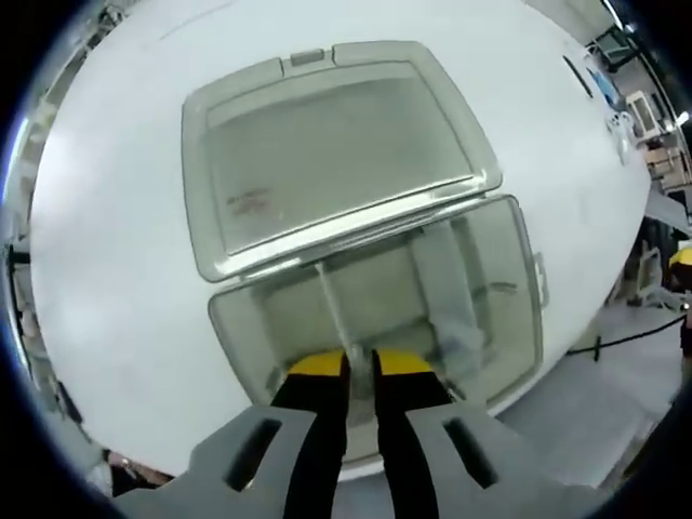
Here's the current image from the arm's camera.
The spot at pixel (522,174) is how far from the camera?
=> roughly 15.5cm
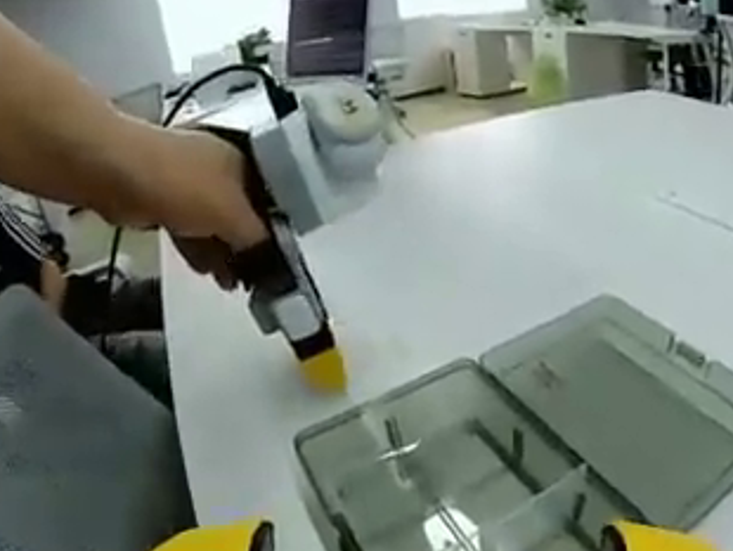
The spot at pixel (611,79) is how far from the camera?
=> roughly 367.2cm
